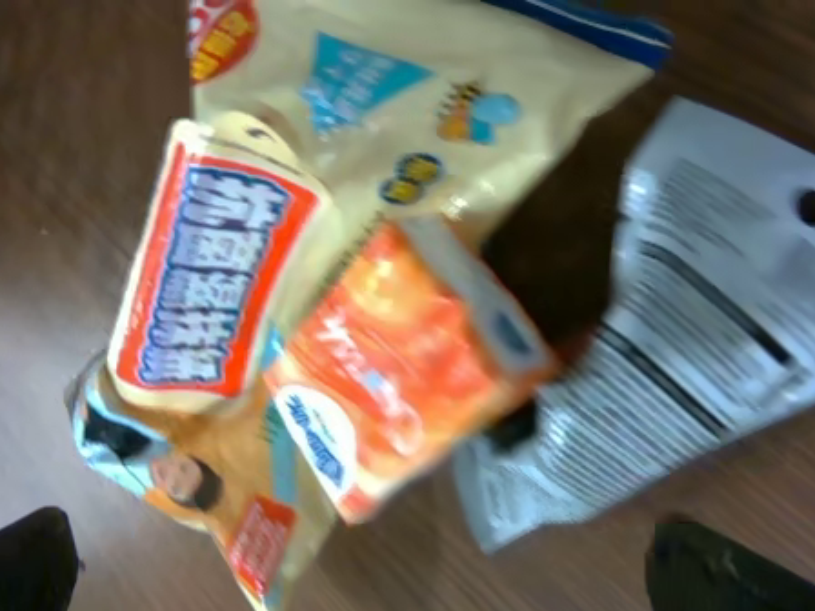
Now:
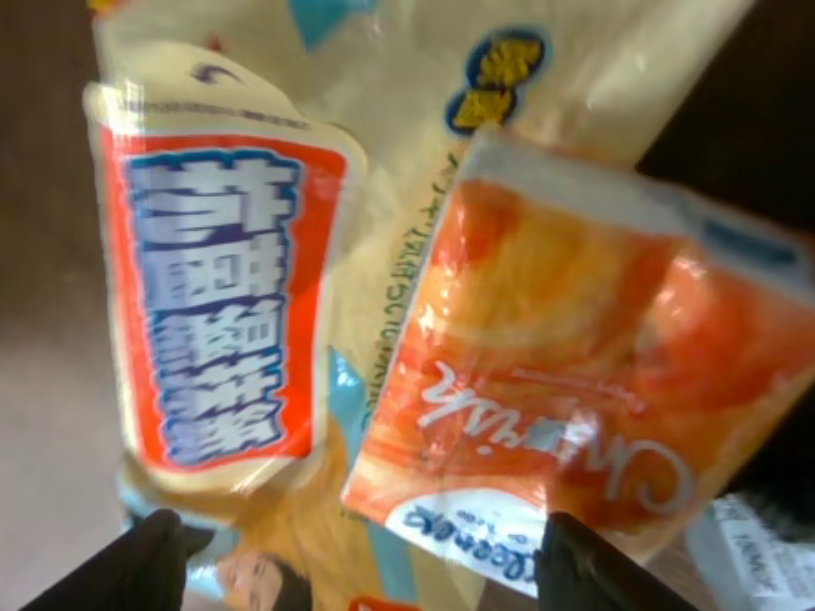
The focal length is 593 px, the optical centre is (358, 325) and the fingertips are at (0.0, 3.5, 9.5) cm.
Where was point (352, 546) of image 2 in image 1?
[257, 457]
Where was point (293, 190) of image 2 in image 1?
[281, 209]
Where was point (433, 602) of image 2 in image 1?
[305, 508]
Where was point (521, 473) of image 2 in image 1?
[353, 399]
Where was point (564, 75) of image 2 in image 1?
[450, 185]
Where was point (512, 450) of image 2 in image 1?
[354, 380]
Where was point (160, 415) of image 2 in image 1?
[145, 338]
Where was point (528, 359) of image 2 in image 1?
[378, 327]
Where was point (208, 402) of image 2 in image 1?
[180, 337]
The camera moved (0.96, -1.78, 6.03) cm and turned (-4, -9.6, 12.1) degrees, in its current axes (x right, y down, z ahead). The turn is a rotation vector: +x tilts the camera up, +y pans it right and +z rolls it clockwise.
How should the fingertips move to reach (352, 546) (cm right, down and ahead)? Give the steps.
In image 1: (257, 457)
Lens distortion: small
Corrected for the turn = (257, 457) rotated by (4, 9.6, -12.1) degrees = (382, 421)
Shift in y = 421 - 546 = -125 px
Pixels from centre = 421 - 325 = 96 px
Depth = (focal length × move down - pixels from centre × move ahead) / shift = (593 × (-1.78) - 96 × 6.03) / (-125) = (-1055.54 - 578.88) / (-125) = -1634.42 / (-125) = 13.1 cm
Right of the camera = (x - centre x) × depth / focal length = (352 - 358) × 13.1 / 593 = -0.1 cm
Down from the camera = (y - centre y) × depth / focal length = (546 - 325) × 13.1 / 593 = 4.9 cm
Offset = (right, down, depth) - fingertips = (-0.1, 4.9, 13.1) - (0.0, 3.5, 9.5) = (-0.1, 1.4, 3.6) cm
Would the fingertips close on that exact spot? no
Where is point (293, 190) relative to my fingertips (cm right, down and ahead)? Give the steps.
In image 1: (281, 209)
Lens distortion: small
Corrected for the turn = (281, 209) rotated by (4, 9.6, -12.1) degrees = (353, 176)
Shift in x = 353 - 293 = 60 px
Pixels from centre = 353 - 358 = -5 px
Depth = (focal length × move right - pixels from centre × move ahead) / shift = (593 × 0.96 - (-5) × 6.03) / 60 = (569.28 - (-30.15)) / 60 = 599.43 / 60 = 10.0 cm
Right of the camera = (x - centre x) × depth / focal length = (293 - 358) × 10.0 / 593 = -1.1 cm
Down from the camera = (y - centre y) × depth / focal length = (190 - 325) × 10.0 / 593 = -2.3 cm
Offset = (right, down, depth) - fingertips = (-1.1, -2.3, 10.0) - (0.0, 3.5, 9.5) = (-1.1, -5.8, 0.5) cm
Would the fingertips close on that exact spot? no
